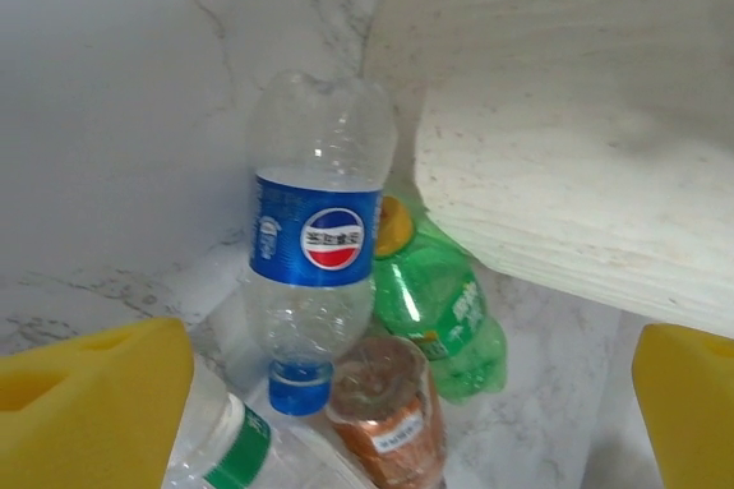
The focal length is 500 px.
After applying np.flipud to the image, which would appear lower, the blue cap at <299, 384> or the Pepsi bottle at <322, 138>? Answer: The Pepsi bottle
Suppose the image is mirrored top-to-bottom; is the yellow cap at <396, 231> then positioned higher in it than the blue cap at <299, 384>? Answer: No
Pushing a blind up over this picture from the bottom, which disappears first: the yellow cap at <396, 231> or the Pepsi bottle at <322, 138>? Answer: The yellow cap
